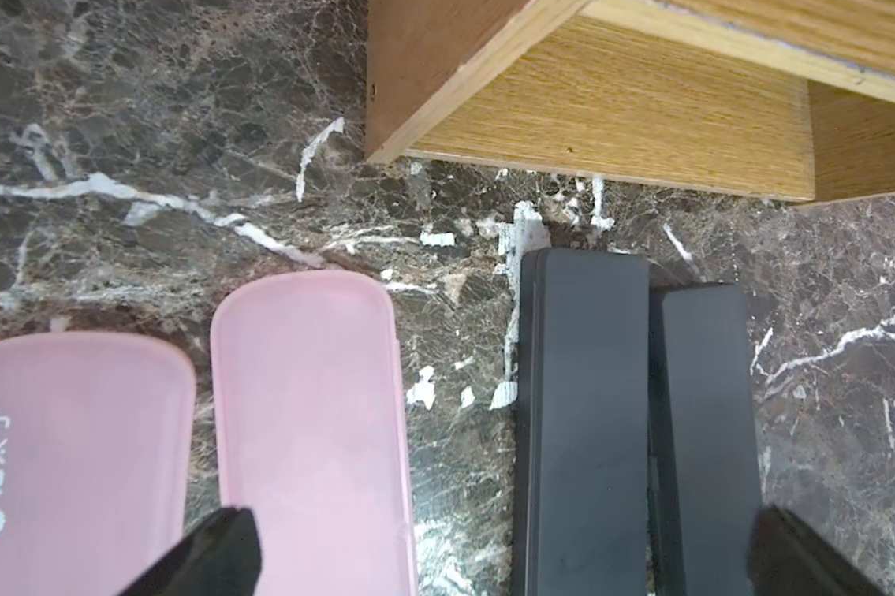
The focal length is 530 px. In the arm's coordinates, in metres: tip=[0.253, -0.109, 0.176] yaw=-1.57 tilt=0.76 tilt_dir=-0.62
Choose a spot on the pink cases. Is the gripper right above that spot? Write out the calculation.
Pink cases: at (319, 419)
Going straight down, the gripper lands at: (334, 407)
Offset right in the picture ≈ -0.005 m
Offset up in the picture ≈ -0.004 m
Picture right, in the arm's axes = (cos(yaw), sin(yaw)) = (cos(-1.57), sin(-1.57)) = (0.001, -1.000)
Picture up, in the arm's axes = (-sin(yaw), cos(yaw)) = (1.000, 0.001)
Move = offset right × picture right + offset up × picture up = -0.005 × (0.001, -1.000) + (-0.004) × (1.000, 0.001) = (-0.004, 0.005) m
Goal = tip + move = (0.253, -0.109) + (-0.004, 0.005) = (0.249, -0.104) m
Distance to move = √((-0.004)² + 0.005²) = 0.006 m
Lined up (within 0.02 m)? 0.006 < 0.02, so yes
